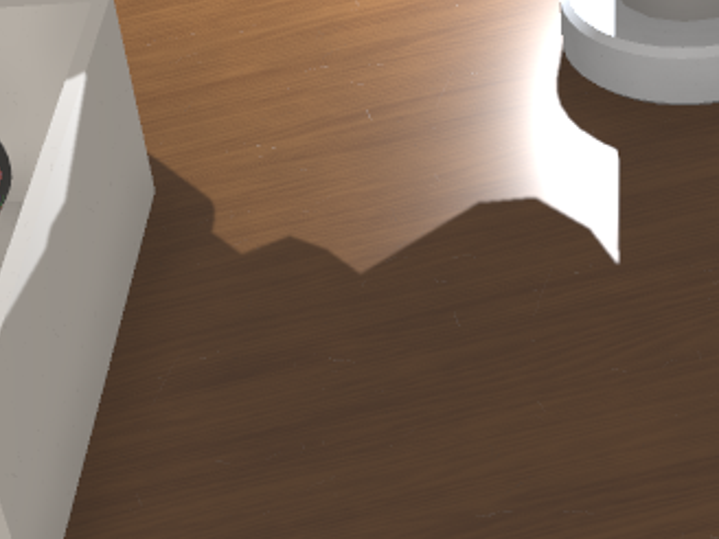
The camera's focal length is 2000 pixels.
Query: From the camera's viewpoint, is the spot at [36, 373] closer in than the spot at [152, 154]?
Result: Yep.
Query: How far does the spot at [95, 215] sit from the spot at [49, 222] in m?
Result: Measured point to point, the spot at [49, 222] and the spot at [95, 215] are 0.076 meters apart.
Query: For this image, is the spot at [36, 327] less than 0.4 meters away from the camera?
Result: Nope.
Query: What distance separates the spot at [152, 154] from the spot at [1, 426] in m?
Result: The straight-line distance between the spot at [152, 154] and the spot at [1, 426] is 0.324 meters.
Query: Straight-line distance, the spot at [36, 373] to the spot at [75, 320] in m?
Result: The Euclidean distance from the spot at [36, 373] to the spot at [75, 320] measures 0.066 meters.
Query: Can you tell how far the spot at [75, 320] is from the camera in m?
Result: The spot at [75, 320] lies at roughly 0.882 meters from the camera.
